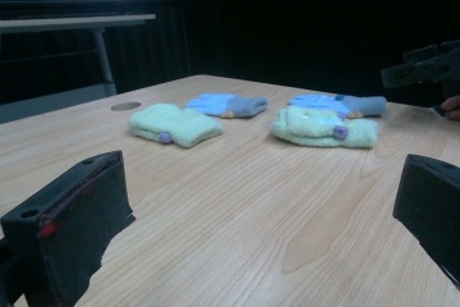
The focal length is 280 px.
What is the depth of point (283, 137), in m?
0.308
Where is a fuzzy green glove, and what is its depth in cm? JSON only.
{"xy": [164, 124], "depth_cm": 33.2}
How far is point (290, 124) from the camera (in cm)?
30.3
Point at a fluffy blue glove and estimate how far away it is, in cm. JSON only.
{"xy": [226, 105], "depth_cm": 41.0}
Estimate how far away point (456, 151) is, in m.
0.278
